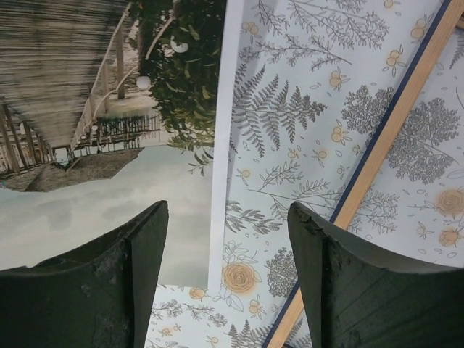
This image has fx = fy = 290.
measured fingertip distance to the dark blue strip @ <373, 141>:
22.7 cm.
